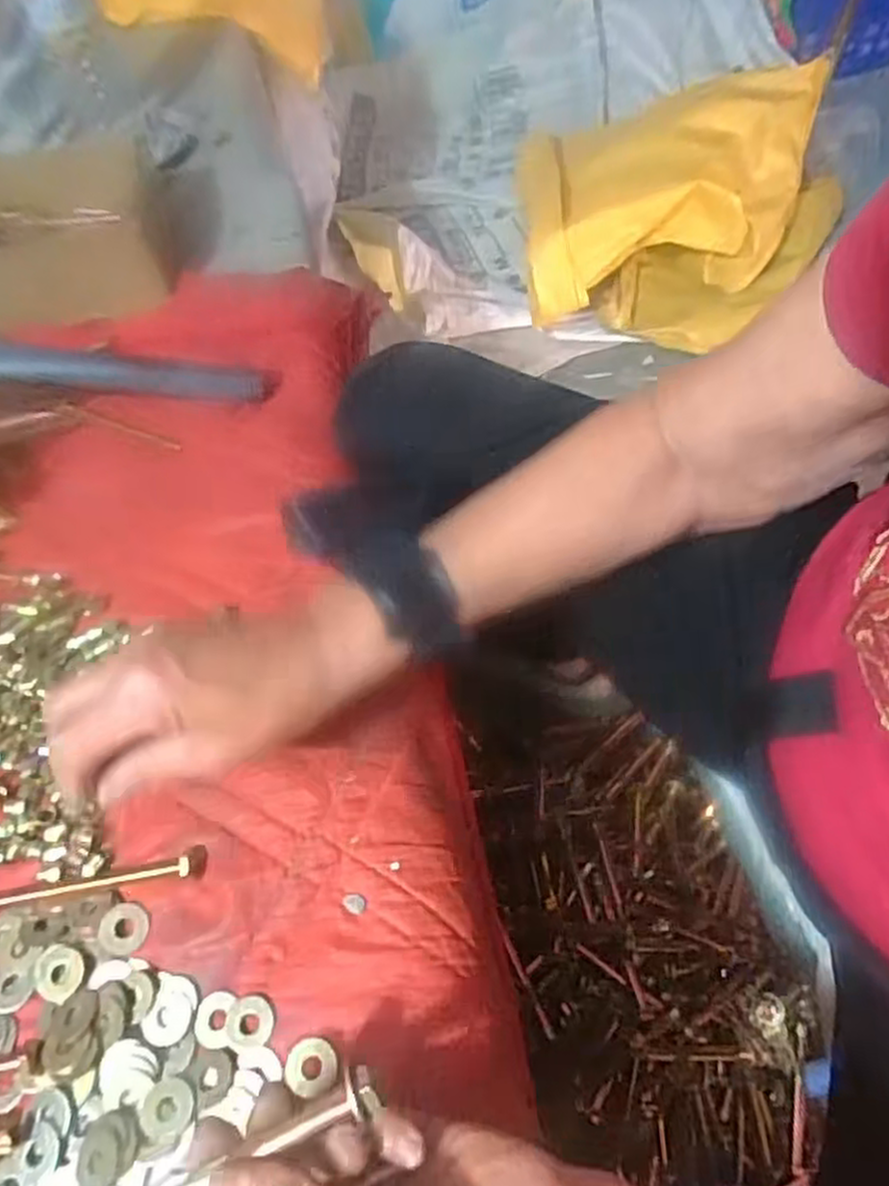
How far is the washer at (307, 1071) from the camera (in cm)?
31.2
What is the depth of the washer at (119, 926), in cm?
34.8
